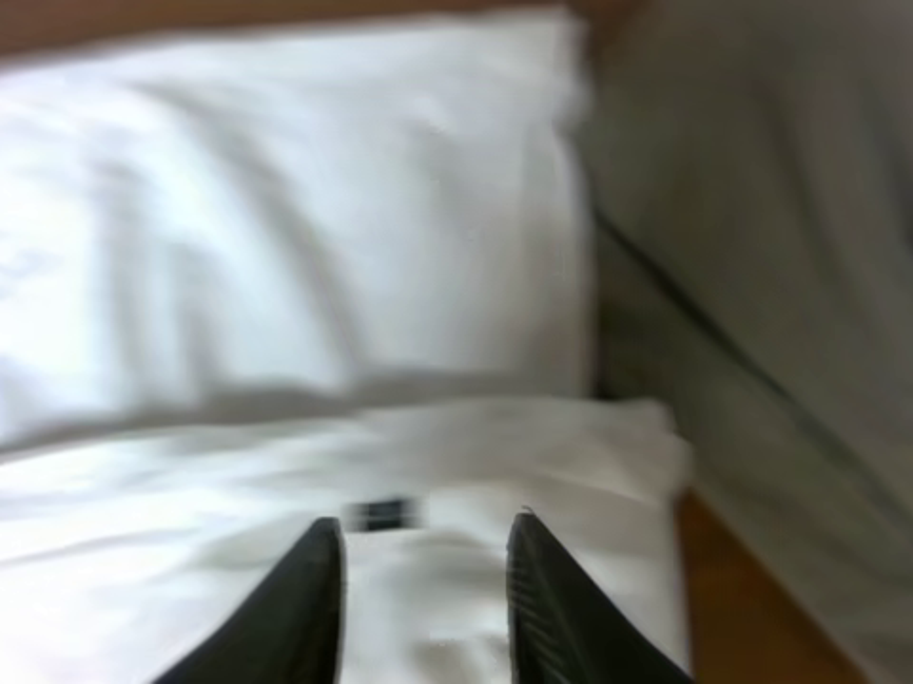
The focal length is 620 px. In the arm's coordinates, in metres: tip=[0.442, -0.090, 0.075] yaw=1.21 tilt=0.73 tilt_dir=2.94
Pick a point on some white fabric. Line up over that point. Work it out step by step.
White fabric: pixel (170, 236)
Going straight down, the gripper lands at: (467, 546)
Error right in the image ≈ -0.102 m
Error up in the image ≈ 0.101 m
Image right, in the arm's axes = (cos(yaw), sin(yaw)) = (cos(1.21), sin(1.21)) = (0.353, 0.936)
Image up, in the arm's axes = (-sin(yaw), cos(yaw)) = (-0.936, 0.353)
Move = error right × image right + error up × image up = -0.102 × (0.353, 0.936) + 0.101 × (-0.936, 0.353) = (-0.131, -0.060) m
Goal = tip + move = (0.442, -0.090) + (-0.131, -0.060) = (0.311, -0.150) m
Distance to move = √((-0.131)² + (-0.060)²) = 0.144 m
Already lined up (within 0.02 m)? 0.144 ≥ 0.02, so no
